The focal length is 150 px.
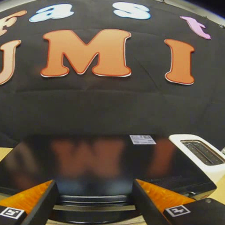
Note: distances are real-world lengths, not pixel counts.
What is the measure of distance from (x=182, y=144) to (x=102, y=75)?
0.398 m

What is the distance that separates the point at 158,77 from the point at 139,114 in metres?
0.201

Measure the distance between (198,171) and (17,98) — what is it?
69.4 cm

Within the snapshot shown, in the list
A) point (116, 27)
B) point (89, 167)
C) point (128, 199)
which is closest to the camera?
point (128, 199)

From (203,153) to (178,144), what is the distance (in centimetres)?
8.4

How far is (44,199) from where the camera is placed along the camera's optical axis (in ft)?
0.291

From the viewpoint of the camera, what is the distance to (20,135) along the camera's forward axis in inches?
23.70

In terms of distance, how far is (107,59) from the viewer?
0.537 meters

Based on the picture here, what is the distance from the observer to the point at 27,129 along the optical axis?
0.596m

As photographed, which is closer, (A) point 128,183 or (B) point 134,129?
(A) point 128,183

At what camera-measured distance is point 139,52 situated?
54.0 cm

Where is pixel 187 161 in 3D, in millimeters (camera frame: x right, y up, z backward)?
(135, -93, -218)

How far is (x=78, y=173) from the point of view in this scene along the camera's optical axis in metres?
0.179

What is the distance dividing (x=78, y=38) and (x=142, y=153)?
20.66 inches

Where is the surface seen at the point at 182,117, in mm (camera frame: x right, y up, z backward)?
(333, -13, -636)

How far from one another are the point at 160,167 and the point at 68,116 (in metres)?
0.476

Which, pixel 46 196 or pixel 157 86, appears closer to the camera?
pixel 46 196

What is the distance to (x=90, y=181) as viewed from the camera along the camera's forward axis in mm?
166

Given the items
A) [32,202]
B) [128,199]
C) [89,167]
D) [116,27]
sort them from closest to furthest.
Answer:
[32,202] < [128,199] < [89,167] < [116,27]

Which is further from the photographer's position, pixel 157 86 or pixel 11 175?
pixel 157 86

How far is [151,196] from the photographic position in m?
0.101

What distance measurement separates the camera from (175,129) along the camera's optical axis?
64.9 cm

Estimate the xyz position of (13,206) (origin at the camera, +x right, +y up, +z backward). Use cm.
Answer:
(-7.3, -7.8, -6.6)
